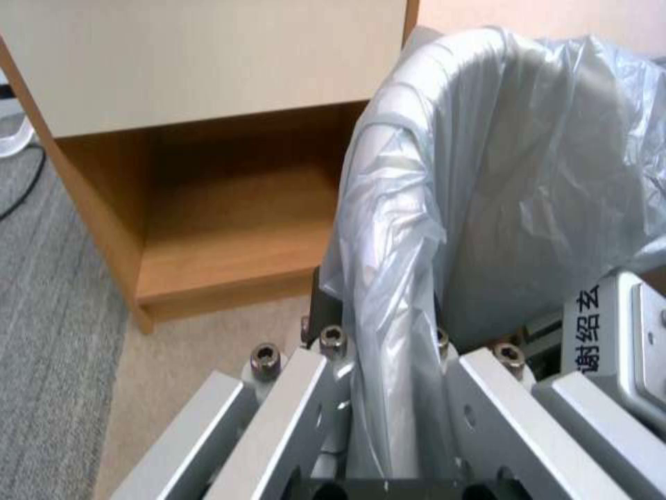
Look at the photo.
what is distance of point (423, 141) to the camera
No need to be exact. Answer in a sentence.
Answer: Measured from the camera, point (423, 141) is 12 cm away.
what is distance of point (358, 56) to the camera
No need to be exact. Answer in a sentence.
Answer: Measured from the camera, point (358, 56) is 35 cm away.
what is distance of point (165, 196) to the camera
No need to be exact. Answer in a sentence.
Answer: Measured from the camera, point (165, 196) is 60 cm away.
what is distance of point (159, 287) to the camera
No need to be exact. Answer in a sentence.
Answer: Measured from the camera, point (159, 287) is 50 cm away.
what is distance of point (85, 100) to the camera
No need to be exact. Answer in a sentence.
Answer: Measured from the camera, point (85, 100) is 32 cm away.
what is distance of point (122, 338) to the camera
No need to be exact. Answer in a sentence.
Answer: Measured from the camera, point (122, 338) is 53 cm away.
